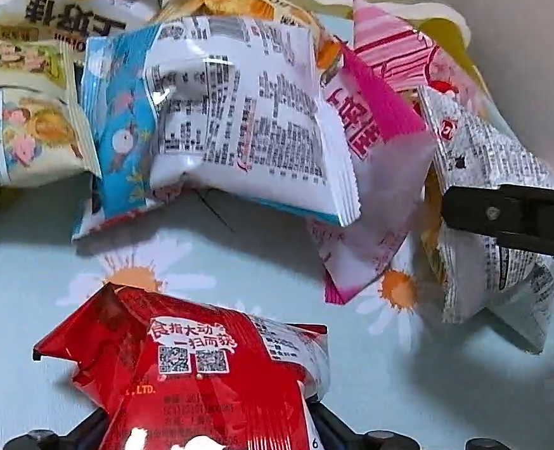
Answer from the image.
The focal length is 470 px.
the spot at pixel (175, 196) depth from viewpoint = 0.211 meters
the spot at pixel (248, 194) depth value = 0.184 meters
closer to viewer the spot at pixel (433, 54) vs the spot at pixel (300, 69) = The spot at pixel (300, 69)
distance from camera to the spot at pixel (90, 106) = 0.190 meters
farther of the spot at pixel (25, 175) and the spot at pixel (551, 407) = The spot at pixel (551, 407)
true distance the spot at pixel (433, 54) to the spot at pixel (551, 407) = 0.201 meters
spatial distance the spot at pixel (248, 194) to the spot at pixel (25, 175) = 0.085 meters
